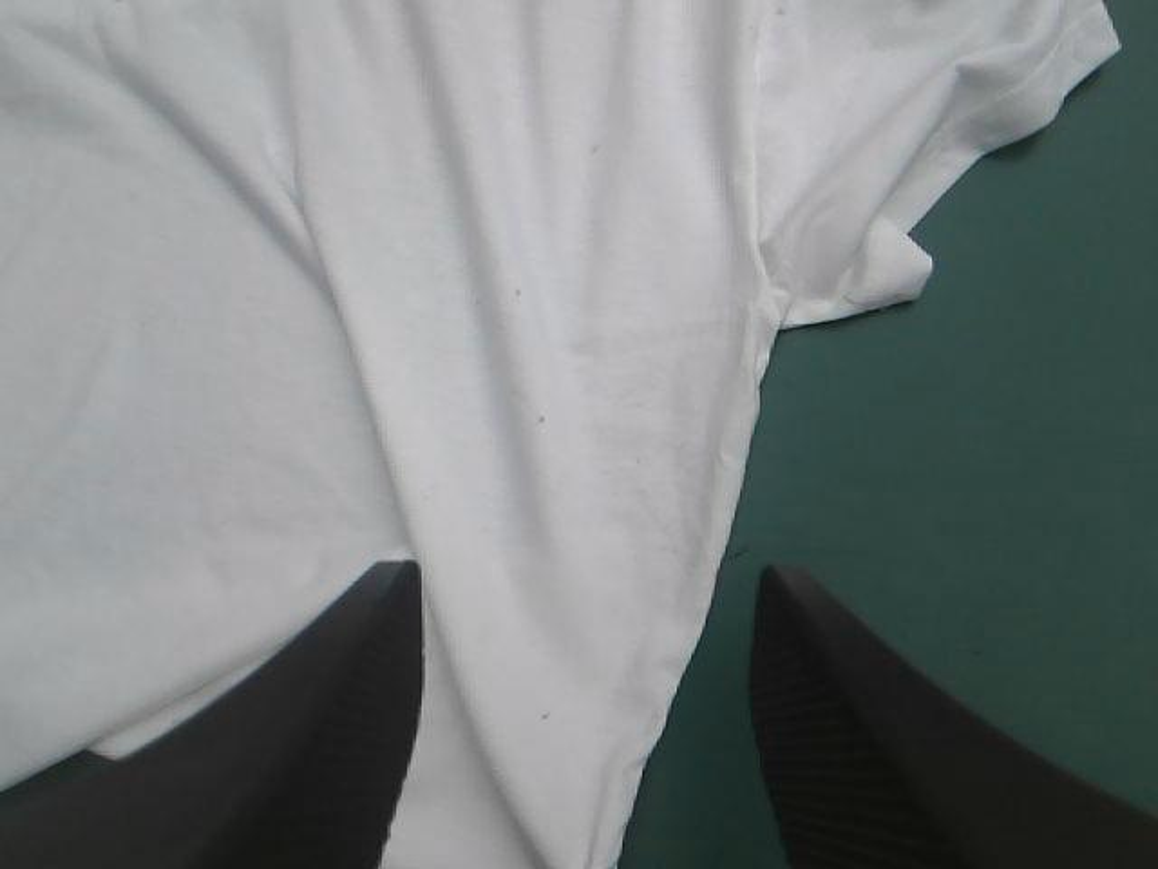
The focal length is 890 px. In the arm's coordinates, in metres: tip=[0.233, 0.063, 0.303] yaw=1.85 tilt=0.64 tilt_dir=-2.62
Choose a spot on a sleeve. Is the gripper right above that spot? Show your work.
Sleeve: at (950, 100)
Spot straight below the gripper: (682, 629)
Offset right in the image ≈ 0.113 m
Offset up in the image ≈ 0.212 m
Image right, in the arm's axes = (cos(yaw), sin(yaw)) = (cos(1.85), sin(1.85)) = (-0.276, 0.961)
Image up, in the arm's axes = (-sin(yaw), cos(yaw)) = (-0.961, -0.276)
Move = offset right × image right + offset up × image up = 0.113 × (-0.276, 0.961) + 0.212 × (-0.961, -0.276) = (-0.235, 0.050) m
New position = tip + move = (0.233, 0.063) + (-0.235, 0.050) = (-0.002, 0.113) m
Length of the move = √((-0.235)² + 0.050²) = 0.240 m
Lined up (within 0.02 m)? 0.240 ≥ 0.02, so no
